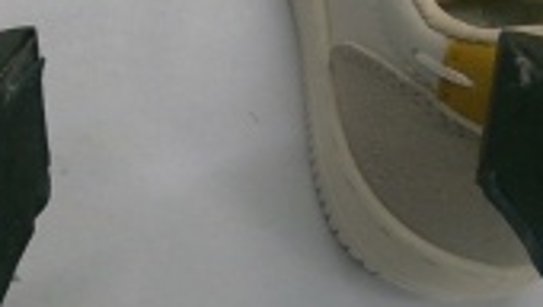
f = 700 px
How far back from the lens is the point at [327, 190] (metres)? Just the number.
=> 0.15
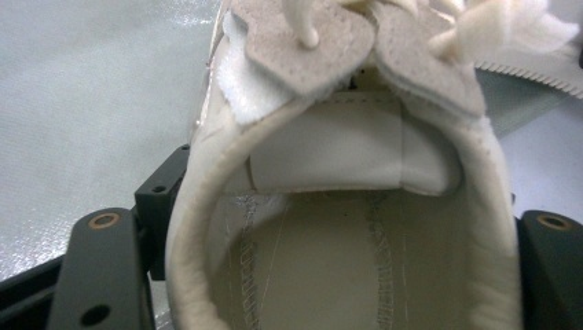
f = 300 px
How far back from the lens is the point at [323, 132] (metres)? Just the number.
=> 0.07
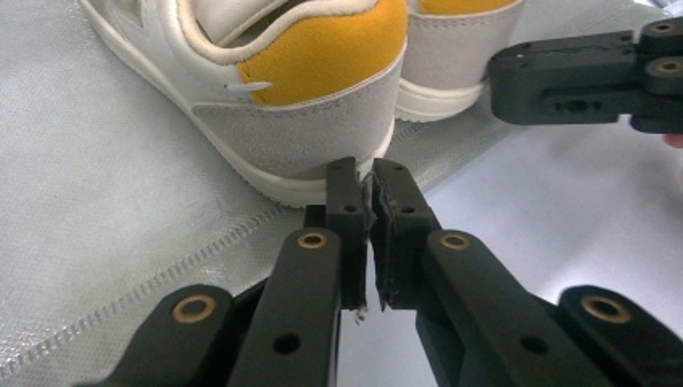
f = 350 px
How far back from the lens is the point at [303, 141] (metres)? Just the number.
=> 0.10
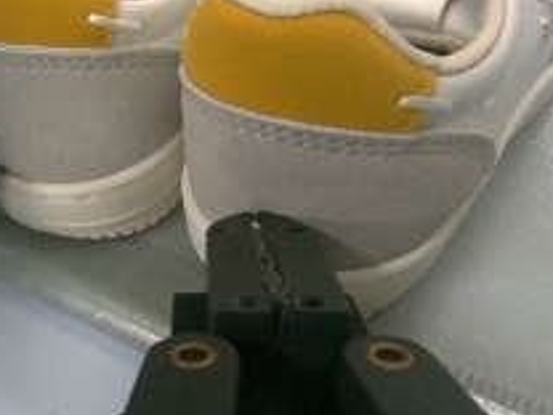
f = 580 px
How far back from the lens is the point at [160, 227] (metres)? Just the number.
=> 0.15
